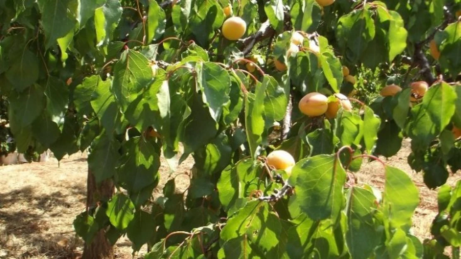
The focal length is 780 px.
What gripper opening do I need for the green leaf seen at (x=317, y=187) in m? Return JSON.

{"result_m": 0.08}

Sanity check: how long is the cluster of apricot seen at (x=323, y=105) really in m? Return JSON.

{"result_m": 0.08}

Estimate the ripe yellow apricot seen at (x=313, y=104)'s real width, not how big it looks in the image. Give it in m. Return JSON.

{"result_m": 0.04}

